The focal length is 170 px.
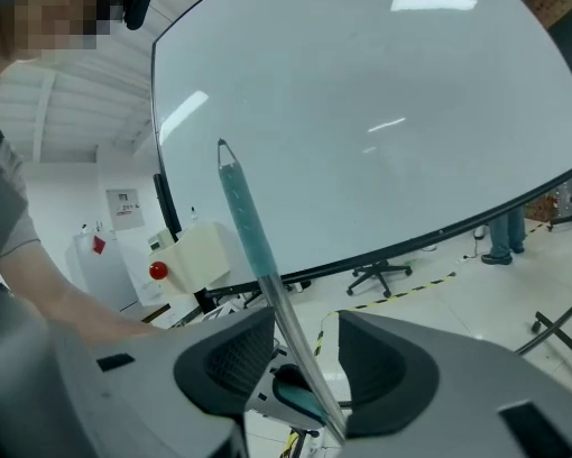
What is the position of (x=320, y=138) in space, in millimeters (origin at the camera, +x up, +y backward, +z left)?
(131, -222, -47)

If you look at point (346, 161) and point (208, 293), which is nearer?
point (346, 161)

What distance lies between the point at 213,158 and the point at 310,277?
26.9 centimetres

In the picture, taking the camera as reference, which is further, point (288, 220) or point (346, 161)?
point (288, 220)

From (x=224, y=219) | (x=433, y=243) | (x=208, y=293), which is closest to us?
(x=433, y=243)

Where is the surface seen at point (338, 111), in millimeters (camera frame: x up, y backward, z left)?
(169, -206, -71)

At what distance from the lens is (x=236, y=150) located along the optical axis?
27.0 centimetres

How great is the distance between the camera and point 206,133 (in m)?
0.283

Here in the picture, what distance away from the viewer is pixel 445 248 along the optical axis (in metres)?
1.325

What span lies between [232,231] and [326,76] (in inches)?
11.71

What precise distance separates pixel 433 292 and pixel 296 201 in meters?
1.378

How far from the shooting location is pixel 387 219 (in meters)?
0.214

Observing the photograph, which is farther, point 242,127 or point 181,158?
point 181,158

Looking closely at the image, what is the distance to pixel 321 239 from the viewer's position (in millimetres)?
252

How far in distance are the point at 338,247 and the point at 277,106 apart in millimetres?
241

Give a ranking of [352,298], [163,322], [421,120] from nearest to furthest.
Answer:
[421,120]
[352,298]
[163,322]

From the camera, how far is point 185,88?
0.927 feet

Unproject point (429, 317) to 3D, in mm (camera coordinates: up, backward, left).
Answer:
(-572, -777, -891)

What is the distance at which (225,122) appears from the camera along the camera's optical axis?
0.872 ft

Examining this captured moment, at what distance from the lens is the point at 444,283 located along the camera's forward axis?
0.946 meters

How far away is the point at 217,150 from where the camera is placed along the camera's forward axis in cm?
28.2

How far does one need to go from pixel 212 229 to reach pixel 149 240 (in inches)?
4.20

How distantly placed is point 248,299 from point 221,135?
2.060 metres
